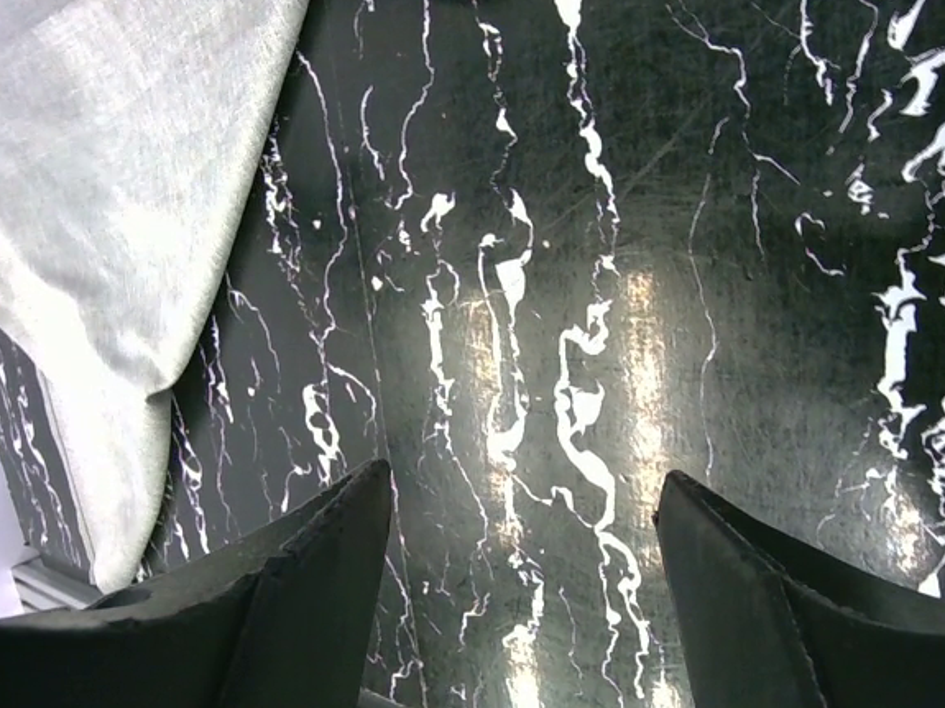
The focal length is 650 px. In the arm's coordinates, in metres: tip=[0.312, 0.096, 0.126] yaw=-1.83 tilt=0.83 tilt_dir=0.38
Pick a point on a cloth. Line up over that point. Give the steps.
Cloth: pixel (132, 102)
Spot straight below the gripper: (686, 385)
Offset right in the image ~ -0.350 m
Offset up in the image ~ 0.139 m
Image right, in the arm's axes = (cos(yaw), sin(yaw)) = (cos(-1.83), sin(-1.83)) = (-0.256, -0.967)
Image up, in the arm's axes = (-sin(yaw), cos(yaw)) = (0.967, -0.256)
Move = offset right * image right + offset up * image up = -0.350 * (-0.256, -0.967) + 0.139 * (0.967, -0.256) = (0.224, 0.303) m
Target = tip + move = (0.312, 0.096) + (0.224, 0.303) = (0.536, 0.399) m
Distance to move = sqrt(0.224**2 + 0.303**2) = 0.377 m
Lined up before moving (within 0.02 m)? 0.377 >= 0.02, so no
